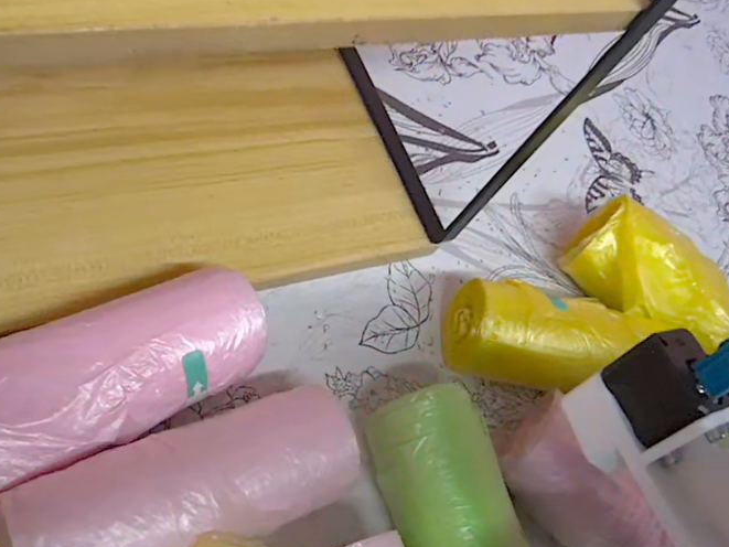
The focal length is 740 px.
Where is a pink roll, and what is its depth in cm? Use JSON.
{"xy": [60, 390], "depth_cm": 28.3}
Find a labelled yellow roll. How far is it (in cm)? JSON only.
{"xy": [529, 340], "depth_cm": 38.7}
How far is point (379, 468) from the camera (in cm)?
35.8
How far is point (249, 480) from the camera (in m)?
0.294
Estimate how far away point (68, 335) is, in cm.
29.4
